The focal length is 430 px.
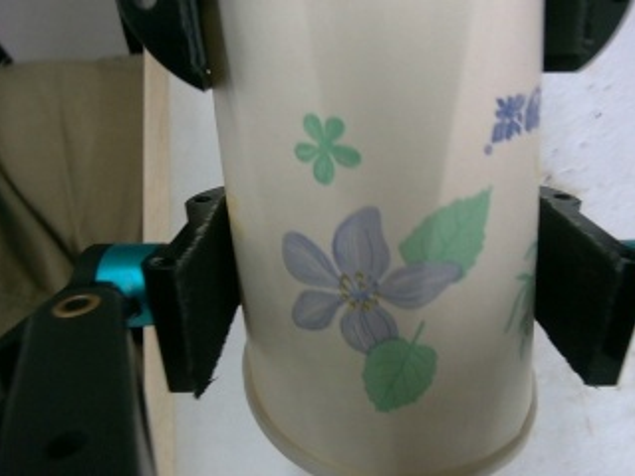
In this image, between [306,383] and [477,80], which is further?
[306,383]

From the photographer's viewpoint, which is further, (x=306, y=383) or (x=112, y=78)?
(x=112, y=78)

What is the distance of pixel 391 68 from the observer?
0.198ft

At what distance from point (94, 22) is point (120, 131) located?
0.708 metres

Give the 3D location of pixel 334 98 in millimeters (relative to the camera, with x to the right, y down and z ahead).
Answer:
(3, -21, 63)

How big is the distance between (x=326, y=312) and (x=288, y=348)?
1.3 cm

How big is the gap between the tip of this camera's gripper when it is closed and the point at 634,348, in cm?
14.1

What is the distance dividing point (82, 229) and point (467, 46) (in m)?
0.316

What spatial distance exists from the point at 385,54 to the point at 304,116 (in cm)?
1.5

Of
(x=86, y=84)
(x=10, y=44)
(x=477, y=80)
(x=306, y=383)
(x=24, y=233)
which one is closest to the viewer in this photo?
(x=477, y=80)

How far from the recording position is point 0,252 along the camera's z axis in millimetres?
285

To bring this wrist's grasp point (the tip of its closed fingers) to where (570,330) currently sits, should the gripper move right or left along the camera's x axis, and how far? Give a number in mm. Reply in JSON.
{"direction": "right", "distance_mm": 35}

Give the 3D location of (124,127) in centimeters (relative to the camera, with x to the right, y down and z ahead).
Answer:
(-14.0, -8.0, 32.0)

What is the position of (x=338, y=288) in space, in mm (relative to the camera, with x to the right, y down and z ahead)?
(4, 9, 74)

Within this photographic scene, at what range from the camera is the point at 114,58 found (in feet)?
1.133

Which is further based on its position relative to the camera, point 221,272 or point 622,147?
point 622,147

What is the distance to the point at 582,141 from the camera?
7.90 inches

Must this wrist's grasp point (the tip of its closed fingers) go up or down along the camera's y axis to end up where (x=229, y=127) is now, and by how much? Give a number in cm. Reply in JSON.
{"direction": "up", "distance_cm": 2.6}

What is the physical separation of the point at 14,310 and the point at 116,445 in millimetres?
290

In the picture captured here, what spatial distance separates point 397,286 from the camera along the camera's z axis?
7.2 cm

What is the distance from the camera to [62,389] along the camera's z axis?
5.5 cm

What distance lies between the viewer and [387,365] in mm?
77

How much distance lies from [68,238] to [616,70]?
0.355 m

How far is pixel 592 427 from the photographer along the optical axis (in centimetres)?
16.7

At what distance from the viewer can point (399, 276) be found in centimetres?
7.2

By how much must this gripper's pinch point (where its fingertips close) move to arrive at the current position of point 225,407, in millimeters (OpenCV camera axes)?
(-52, 61, 62)

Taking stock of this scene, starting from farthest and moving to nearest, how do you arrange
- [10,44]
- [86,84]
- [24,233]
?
1. [10,44]
2. [86,84]
3. [24,233]
